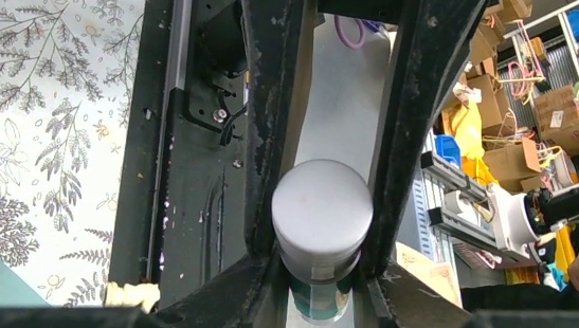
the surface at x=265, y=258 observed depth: 4.2 inches
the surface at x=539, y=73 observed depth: 147.3 inches
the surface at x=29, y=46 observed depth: 14.7 inches
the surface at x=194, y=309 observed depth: 3.1 inches
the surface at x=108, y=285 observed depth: 13.9 inches
